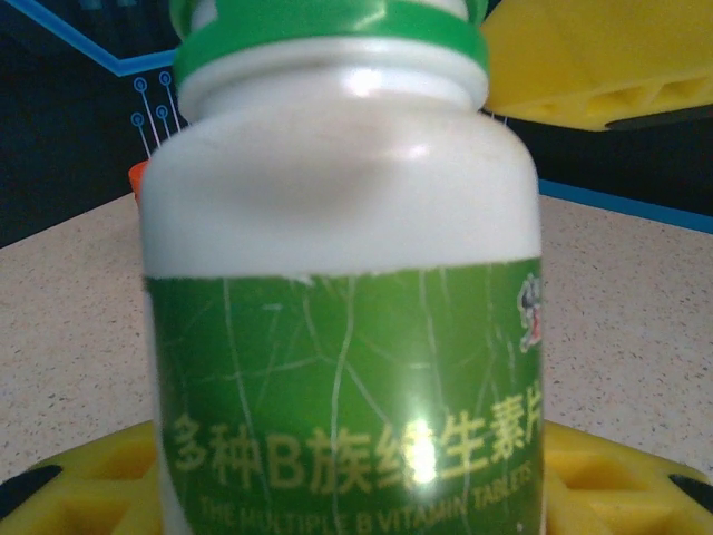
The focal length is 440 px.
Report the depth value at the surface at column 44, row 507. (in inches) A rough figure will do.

2 inches

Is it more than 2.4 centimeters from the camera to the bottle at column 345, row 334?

yes

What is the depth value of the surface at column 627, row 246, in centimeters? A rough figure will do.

44 centimeters

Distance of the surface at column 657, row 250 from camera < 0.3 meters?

no

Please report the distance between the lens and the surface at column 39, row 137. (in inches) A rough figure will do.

19 inches

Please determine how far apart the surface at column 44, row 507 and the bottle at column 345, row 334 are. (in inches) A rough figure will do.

2 inches

